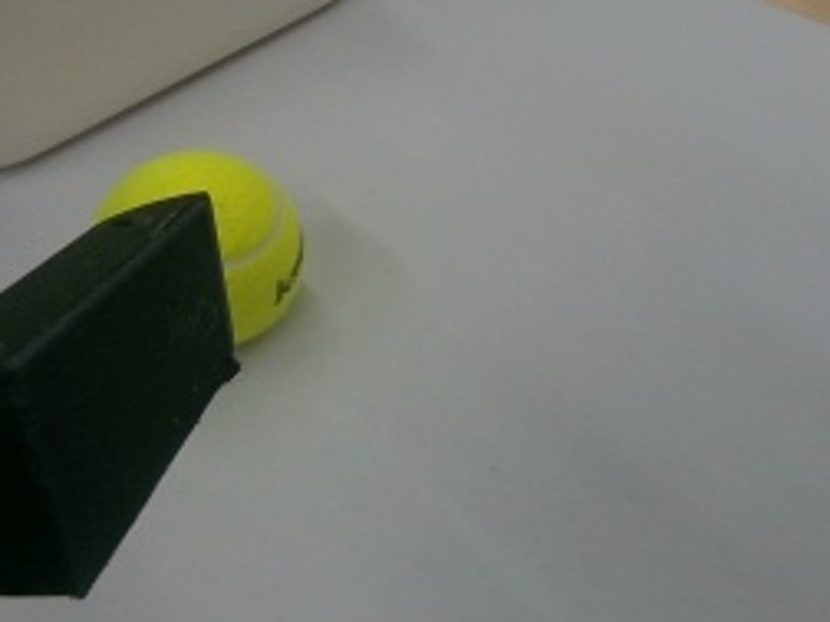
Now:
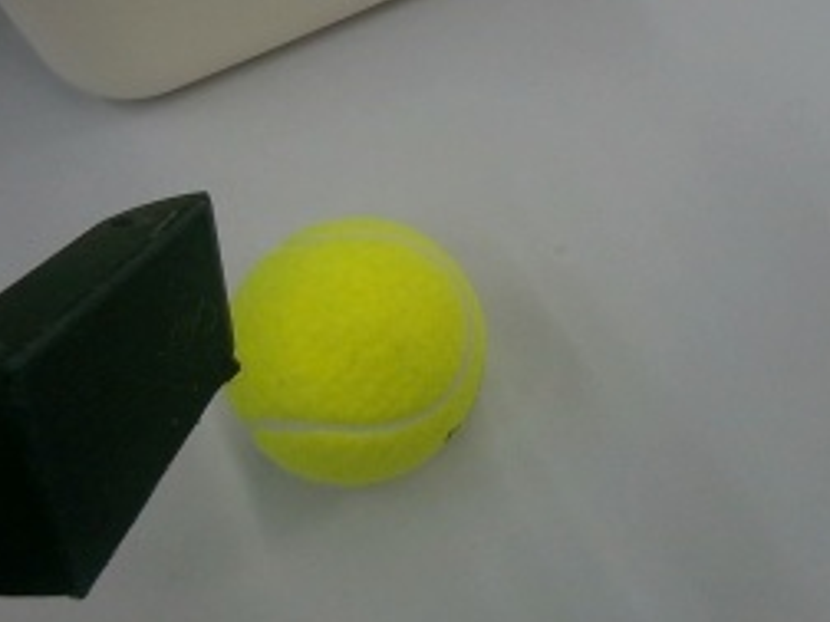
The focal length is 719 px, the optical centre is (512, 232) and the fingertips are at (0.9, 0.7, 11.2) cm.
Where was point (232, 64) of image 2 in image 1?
[87, 129]
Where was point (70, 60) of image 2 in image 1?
out of view
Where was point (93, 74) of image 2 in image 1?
out of view
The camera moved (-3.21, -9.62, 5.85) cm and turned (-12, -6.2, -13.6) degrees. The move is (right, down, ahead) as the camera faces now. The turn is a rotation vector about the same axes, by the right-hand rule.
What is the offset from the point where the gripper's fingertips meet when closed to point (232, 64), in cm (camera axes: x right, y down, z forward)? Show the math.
Match in image 1: (87, 129)
Lens distortion: small
With the camera's turn undone = (87, 129) rotated by (12, 6.2, 13.6) degrees = (215, -112)
Disparity in y = -112 − 64 = -176 px
Pixels from centre = -112 − 232 = -344 px
Depth = (focal length × move down − pixels from centre × move ahead) / disparity = (719 × (-9.62) − (-344) × 5.85) / (-176) = (-6916.78 − (-2012.4)) / (-176) = -4904.38 / (-176) = 27.9 cm
Right of the camera = (x − centre x) × depth / focal length = (232 − 512) × 27.9 / 719 = -10.9 cm
Down from the camera = (y − centre y) × depth / focal length = (64 − 232) × 27.9 / 719 = -6.5 cm
From the fingertips = (right, down, depth) − fingertips = (-10.9, -6.5, 27.9) − (0.9, 0.7, 11.2) = (-11.8, -7.2, 16.7) cm
Between the fingers? no
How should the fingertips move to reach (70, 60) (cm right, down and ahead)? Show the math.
Match in image 1: out of view, so can't triangulate
Estimated depth ≈ 24.3 cm
Right of the camera ≈ -15.1 cm
Down from the camera ≈ -5.9 cm
From the fingertips = (right, down, depth) − fingertips = (-15.1, -5.9, 24.3) − (0.9, 0.7, 11.2) = (-16.0, -6.6, 13.1) cm
Between the fingers? no
